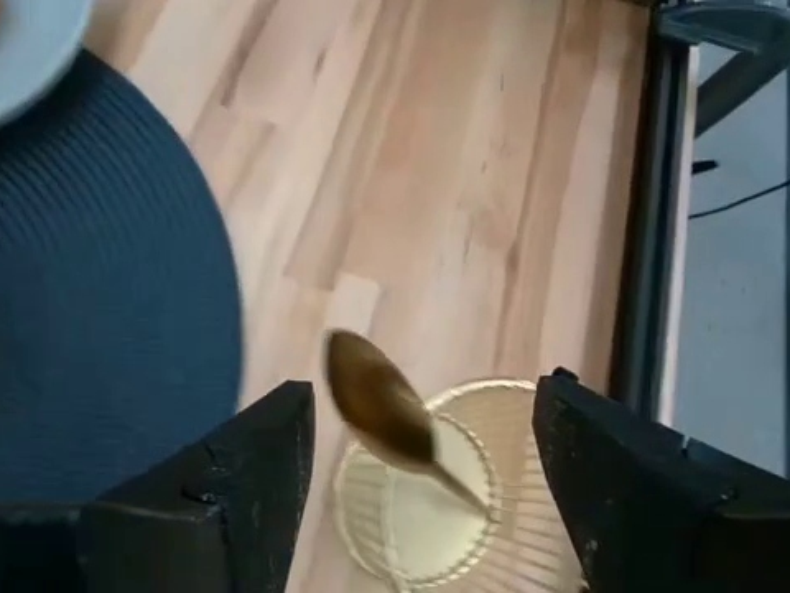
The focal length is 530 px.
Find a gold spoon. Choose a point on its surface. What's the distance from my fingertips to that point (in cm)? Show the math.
Where the fingertips would meet: at (433, 391), depth ≈ 10.9 cm
Gold spoon: at (387, 417), depth ≈ 13.5 cm
Ahead = object depth − fingertip depth = 13.5 − 10.9 = 2.6 cm
Right of the fingertips ≈ -0.9 cm
Down from the fingertips ≈ 1.1 cm
Straight-line distance = √(ahead² + right² + down²) = √(2.6² + (-0.9)² + 1.1²) = 3.0 cm
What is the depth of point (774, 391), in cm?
127.4
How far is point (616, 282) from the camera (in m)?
0.314
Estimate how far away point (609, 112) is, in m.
0.349
